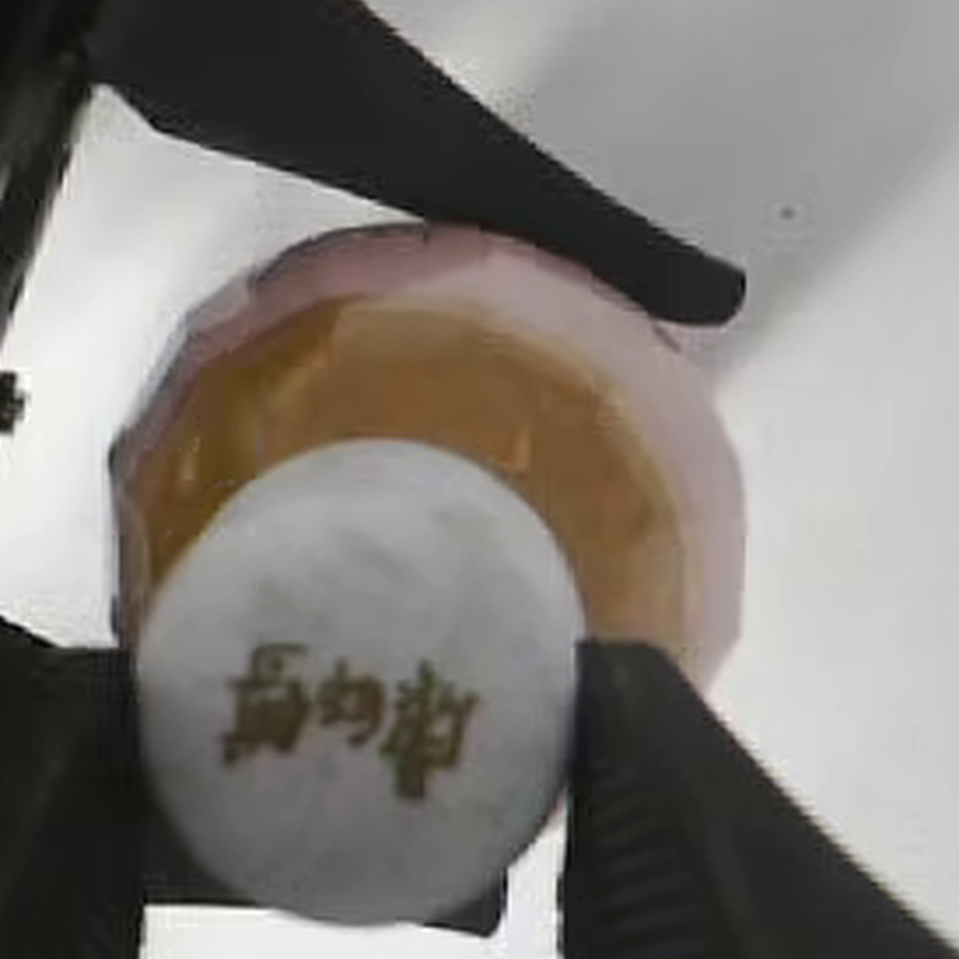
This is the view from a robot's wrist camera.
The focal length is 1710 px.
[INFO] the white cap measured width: 0.03 m.
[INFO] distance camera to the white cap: 0.11 m.
